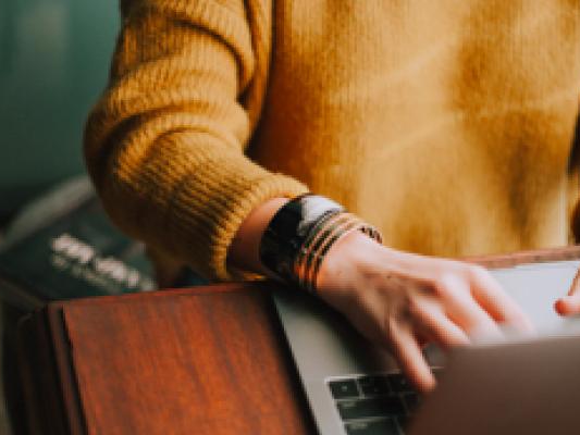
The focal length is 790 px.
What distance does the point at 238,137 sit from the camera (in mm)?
739

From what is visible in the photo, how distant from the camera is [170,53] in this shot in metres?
0.67

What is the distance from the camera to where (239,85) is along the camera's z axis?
754mm

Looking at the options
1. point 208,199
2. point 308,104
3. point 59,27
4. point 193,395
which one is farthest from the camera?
point 59,27

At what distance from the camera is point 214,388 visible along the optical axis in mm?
462

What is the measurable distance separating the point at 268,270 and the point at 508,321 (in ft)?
0.56

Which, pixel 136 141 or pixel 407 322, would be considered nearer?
pixel 407 322

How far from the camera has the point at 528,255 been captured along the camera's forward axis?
0.60m

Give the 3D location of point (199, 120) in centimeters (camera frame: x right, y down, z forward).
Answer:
(-8, -8, 65)

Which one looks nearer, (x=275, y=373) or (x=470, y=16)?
(x=275, y=373)

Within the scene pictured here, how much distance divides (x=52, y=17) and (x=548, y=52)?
3.74 ft

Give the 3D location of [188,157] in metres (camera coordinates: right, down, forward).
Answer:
(-0.08, -0.05, 0.62)

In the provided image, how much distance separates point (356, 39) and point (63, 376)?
435 mm

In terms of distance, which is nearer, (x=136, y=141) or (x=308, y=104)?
(x=136, y=141)

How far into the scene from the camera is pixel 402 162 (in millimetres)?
825

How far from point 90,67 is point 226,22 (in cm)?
111

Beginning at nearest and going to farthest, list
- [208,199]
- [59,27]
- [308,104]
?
1. [208,199]
2. [308,104]
3. [59,27]

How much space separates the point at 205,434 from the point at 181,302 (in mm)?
104

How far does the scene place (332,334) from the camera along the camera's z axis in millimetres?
510

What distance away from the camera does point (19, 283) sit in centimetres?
136

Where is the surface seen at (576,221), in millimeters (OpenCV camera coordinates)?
(261, 3, 718)

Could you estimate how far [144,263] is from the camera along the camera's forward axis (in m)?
1.46

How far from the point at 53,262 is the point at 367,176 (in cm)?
78
